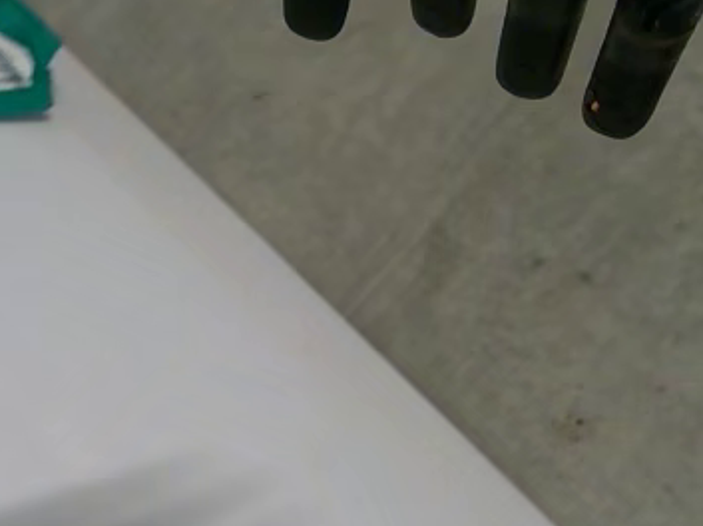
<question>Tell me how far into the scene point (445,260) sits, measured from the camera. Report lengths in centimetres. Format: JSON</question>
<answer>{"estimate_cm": 69.5}</answer>
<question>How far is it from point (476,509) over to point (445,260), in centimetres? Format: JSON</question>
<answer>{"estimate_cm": 22.5}</answer>
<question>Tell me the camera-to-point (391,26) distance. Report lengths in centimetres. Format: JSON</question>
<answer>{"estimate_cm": 72.1}</answer>
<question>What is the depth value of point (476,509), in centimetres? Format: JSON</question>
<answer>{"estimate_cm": 55.8}</answer>
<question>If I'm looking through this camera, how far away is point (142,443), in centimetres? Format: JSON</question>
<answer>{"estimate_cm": 34.5}</answer>
